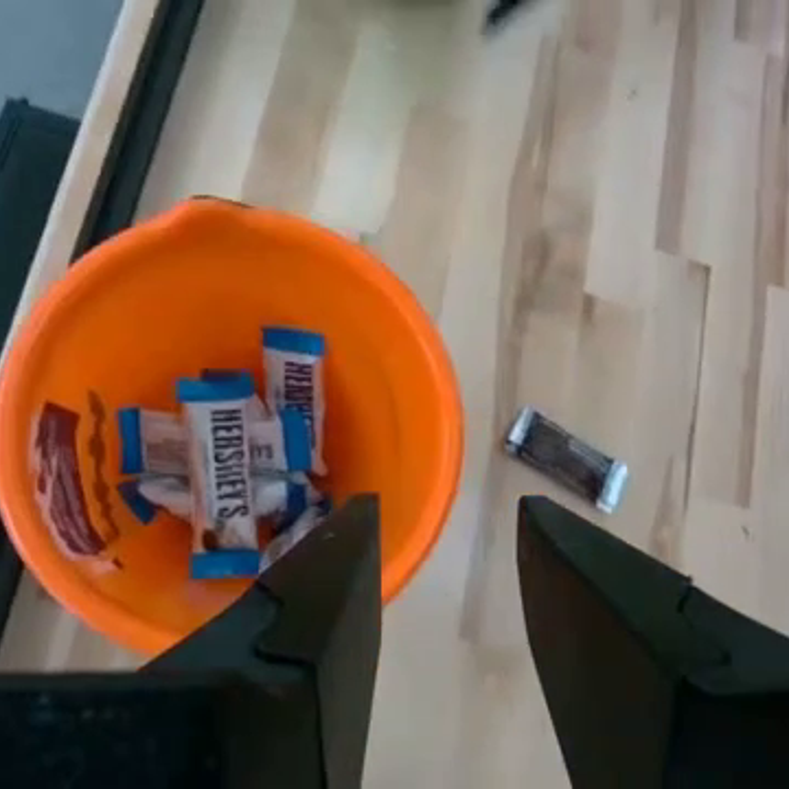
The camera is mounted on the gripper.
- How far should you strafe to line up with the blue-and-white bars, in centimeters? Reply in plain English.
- Best guess: 8.3 cm left.
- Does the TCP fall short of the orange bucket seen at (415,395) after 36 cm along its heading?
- Nope.
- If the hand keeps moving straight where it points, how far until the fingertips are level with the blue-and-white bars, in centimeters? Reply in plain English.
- About 20.2 cm, forward only.
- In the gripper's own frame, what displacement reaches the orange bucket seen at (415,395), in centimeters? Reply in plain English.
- Go 0.1 cm right, 4.4 cm down and 18.5 cm forward.
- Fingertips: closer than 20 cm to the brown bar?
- Nope.
